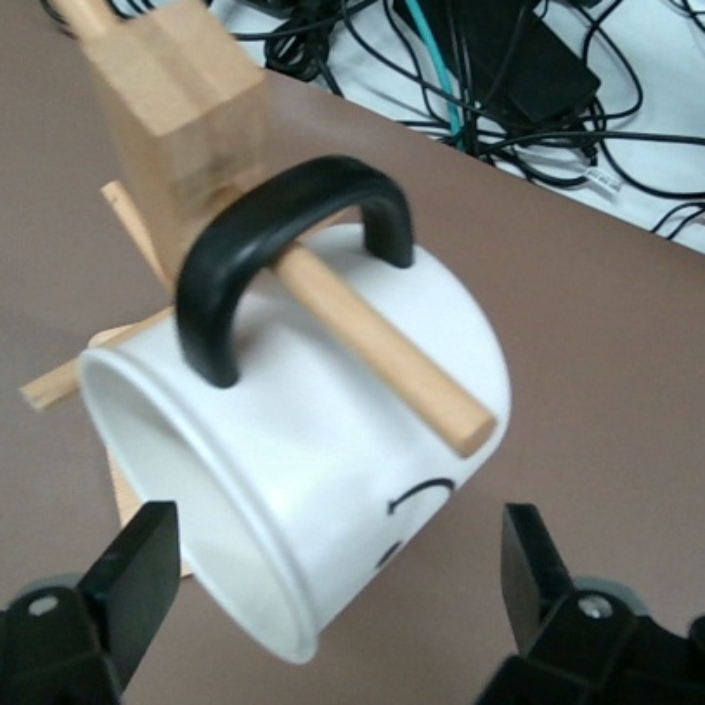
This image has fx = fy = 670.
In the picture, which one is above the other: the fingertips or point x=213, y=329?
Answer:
Point x=213, y=329.
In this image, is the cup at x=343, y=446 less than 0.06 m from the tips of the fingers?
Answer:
Yes.
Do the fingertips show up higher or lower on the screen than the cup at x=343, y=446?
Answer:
Lower.
